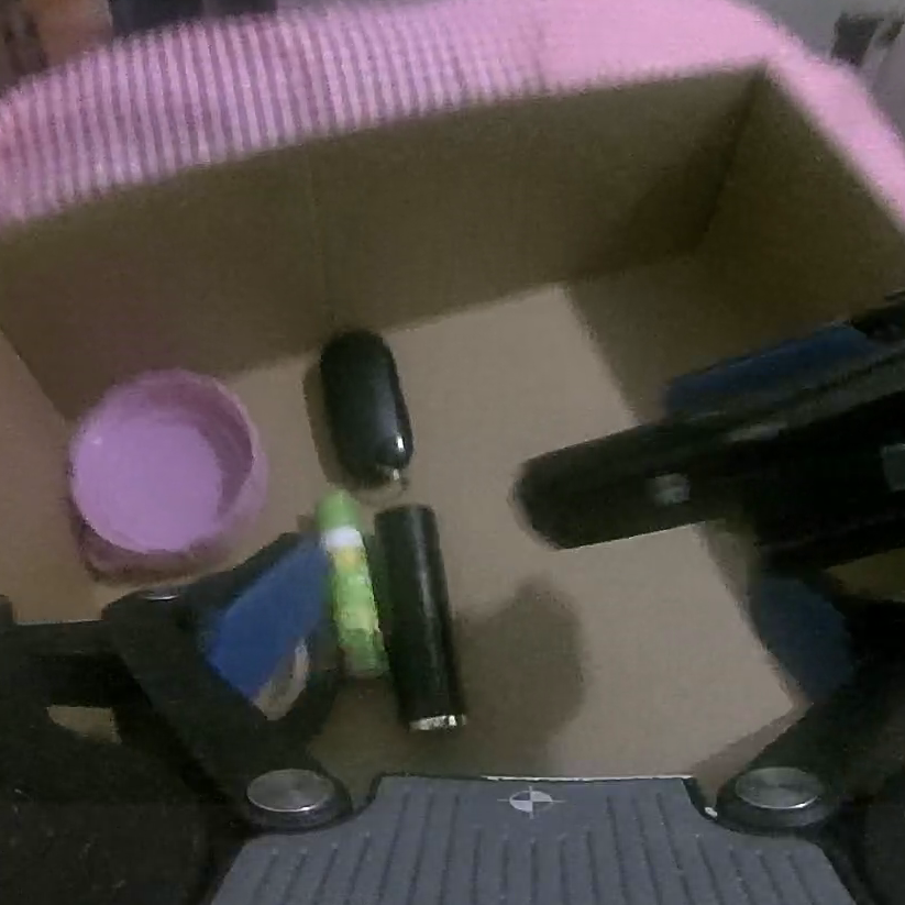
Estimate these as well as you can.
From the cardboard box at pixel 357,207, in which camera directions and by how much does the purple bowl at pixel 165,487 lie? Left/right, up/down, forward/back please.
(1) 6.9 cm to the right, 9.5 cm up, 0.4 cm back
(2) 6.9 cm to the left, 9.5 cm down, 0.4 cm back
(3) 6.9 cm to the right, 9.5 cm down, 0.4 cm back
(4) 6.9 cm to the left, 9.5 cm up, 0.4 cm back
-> 2
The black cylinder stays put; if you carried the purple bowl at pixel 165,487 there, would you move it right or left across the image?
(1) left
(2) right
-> 2
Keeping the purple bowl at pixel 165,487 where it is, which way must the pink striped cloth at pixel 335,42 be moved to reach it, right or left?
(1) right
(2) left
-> 2
